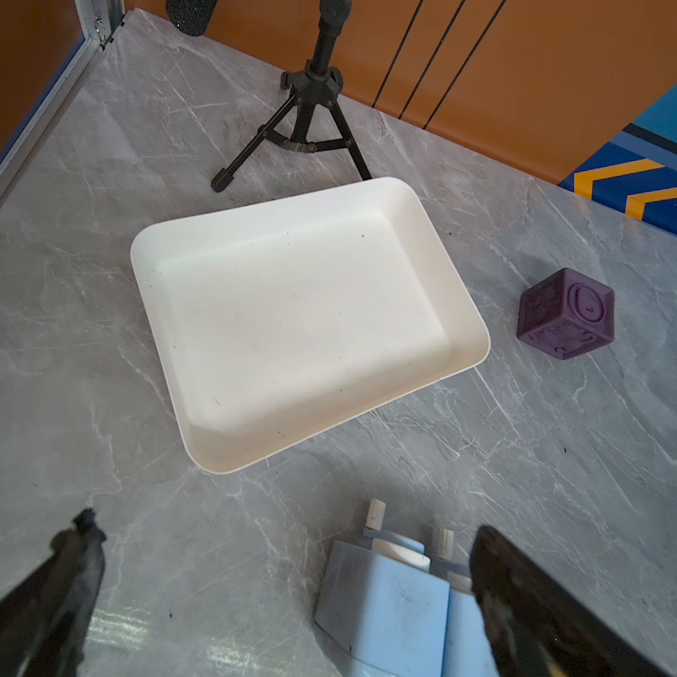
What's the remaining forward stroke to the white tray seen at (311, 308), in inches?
10.3in
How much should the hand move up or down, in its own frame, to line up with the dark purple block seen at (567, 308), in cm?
Down 5.1cm
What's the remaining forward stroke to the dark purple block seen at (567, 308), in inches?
10.3in
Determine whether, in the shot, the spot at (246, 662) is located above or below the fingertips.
Below
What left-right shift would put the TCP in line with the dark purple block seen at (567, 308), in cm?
Right 25.6cm
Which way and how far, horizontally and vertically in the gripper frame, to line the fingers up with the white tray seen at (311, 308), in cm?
Right 1.8cm, down 5.1cm
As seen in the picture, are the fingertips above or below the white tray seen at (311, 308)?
Below
